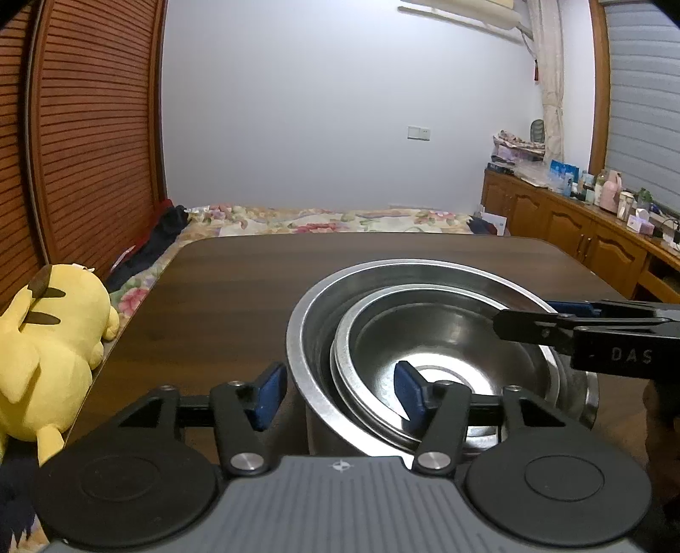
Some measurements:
farther from camera (the spot at (481, 472) vs the spot at (261, 57)): the spot at (261, 57)
the spot at (555, 148) camera depth: 1.6 metres
the spot at (112, 105) vs the spot at (479, 229) farther: the spot at (479, 229)
the spot at (524, 63) camera depth: 1.6 metres
the spot at (193, 97) depth (from camera): 1.6 metres
Distance (the spot at (193, 97), the spot at (112, 105)): 1.3 metres
